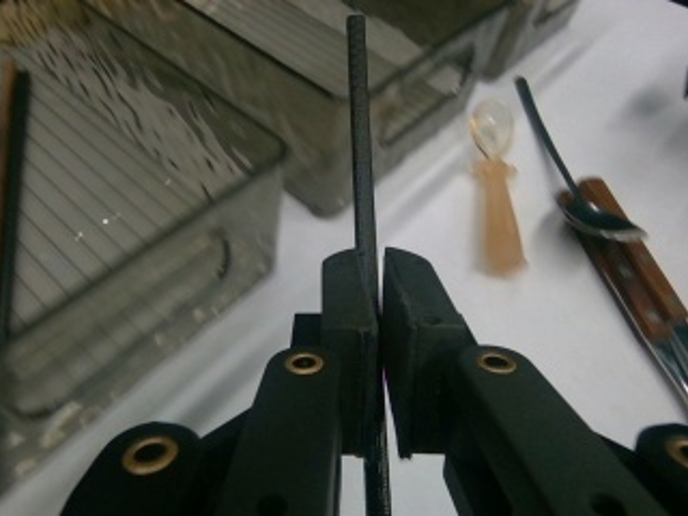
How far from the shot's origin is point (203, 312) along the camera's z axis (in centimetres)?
19.6

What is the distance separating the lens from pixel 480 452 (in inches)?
2.54

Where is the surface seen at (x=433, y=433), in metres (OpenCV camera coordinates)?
(0.015, 0.030, 0.079)

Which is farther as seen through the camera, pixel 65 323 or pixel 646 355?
pixel 646 355

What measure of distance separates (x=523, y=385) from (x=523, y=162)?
0.267m

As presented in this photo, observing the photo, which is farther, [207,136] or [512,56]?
[512,56]

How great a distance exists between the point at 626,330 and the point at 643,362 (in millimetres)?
17

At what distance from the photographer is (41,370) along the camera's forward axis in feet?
0.434

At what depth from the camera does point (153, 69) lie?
7.90 inches

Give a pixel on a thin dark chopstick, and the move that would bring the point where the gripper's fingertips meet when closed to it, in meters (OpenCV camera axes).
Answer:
[362, 130], offset (-0.001, -0.042, 0.014)

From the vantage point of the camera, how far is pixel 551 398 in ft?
0.207

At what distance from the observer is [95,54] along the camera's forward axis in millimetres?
228

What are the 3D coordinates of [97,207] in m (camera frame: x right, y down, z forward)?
(-0.126, -0.026, 0.233)

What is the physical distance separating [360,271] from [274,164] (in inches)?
3.25

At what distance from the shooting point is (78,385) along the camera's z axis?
6.02 inches

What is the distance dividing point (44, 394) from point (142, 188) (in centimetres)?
13.1

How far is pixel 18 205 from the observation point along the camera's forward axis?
0.741ft

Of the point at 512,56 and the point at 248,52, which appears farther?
the point at 512,56
